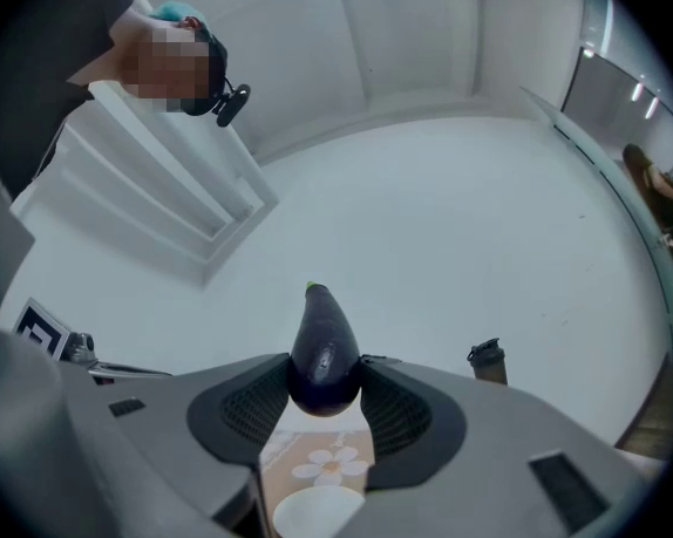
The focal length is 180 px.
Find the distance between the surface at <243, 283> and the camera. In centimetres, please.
91.2 centimetres

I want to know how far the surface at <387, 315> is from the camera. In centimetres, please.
69.0 centimetres

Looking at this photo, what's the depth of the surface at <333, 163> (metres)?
1.187 metres

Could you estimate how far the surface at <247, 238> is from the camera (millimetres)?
1052 millimetres

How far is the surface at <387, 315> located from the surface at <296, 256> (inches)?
21.1 inches

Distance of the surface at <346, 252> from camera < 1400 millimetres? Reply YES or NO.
YES

